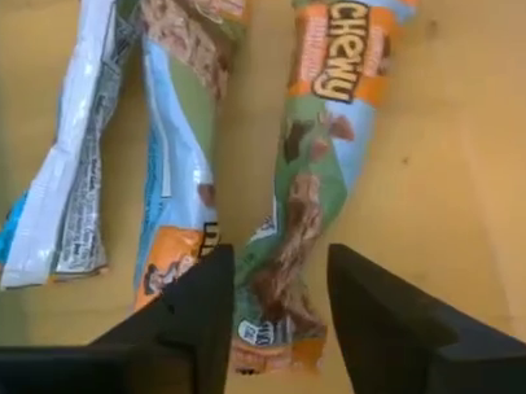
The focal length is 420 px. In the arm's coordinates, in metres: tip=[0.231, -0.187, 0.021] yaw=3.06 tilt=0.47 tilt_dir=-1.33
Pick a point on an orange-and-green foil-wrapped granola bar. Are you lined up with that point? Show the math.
Orange-and-green foil-wrapped granola bar: at (318, 173)
Spot straight below the gripper: (282, 259)
Gap right in the image ≈ 0.009 m
Gap up in the image ≈ 0.023 m
Image right, in the arm's axes = (cos(yaw), sin(yaw)) = (cos(3.06), sin(3.06)) = (-0.997, 0.082)
Image up, in the arm's axes = (-sin(yaw), cos(yaw)) = (-0.082, -0.997)
Move = gap right × image right + gap up × image up = 0.009 × (-0.997, 0.082) + 0.023 × (-0.082, -0.997) = (-0.011, -0.022) m
Target = tip + move = (0.231, -0.187) + (-0.011, -0.022) = (0.220, -0.209) m
Length of the move = √((-0.011)² + (-0.022)²) = 0.025 m
Lined up (within 0.02 m)? 0.025 ≥ 0.02, so no
